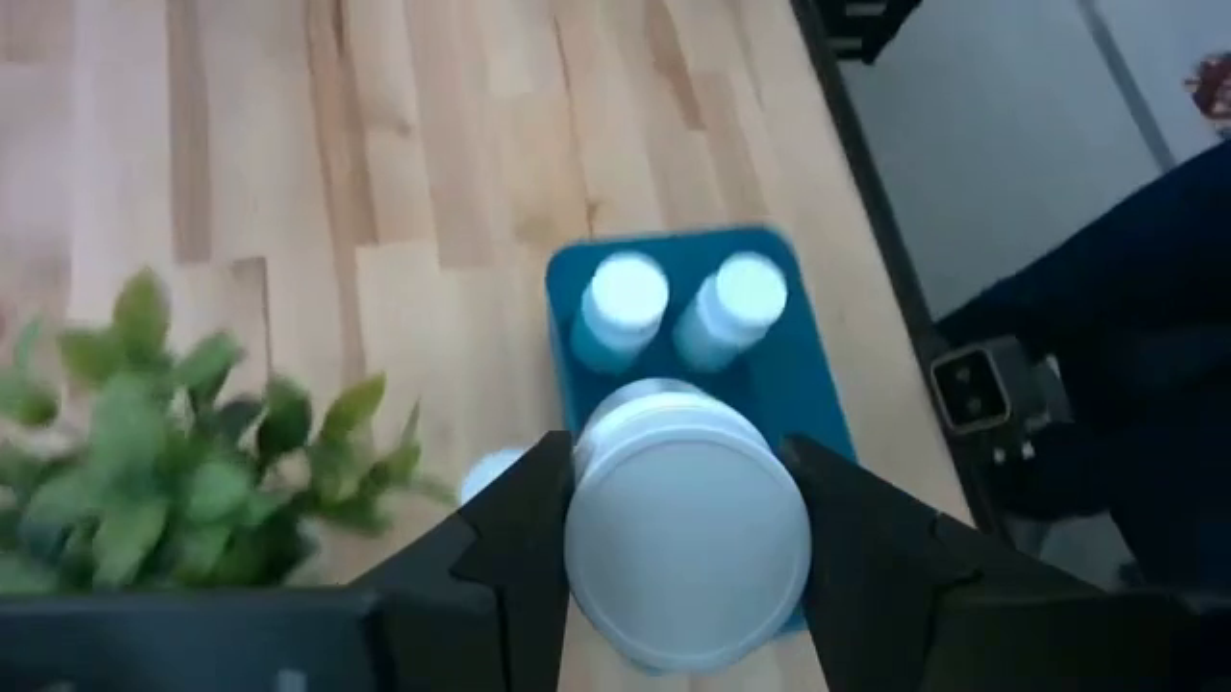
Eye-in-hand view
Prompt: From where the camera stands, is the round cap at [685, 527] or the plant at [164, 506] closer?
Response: the round cap

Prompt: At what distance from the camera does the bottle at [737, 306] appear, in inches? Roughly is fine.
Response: 11 inches

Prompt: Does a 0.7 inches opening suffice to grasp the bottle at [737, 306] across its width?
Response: no

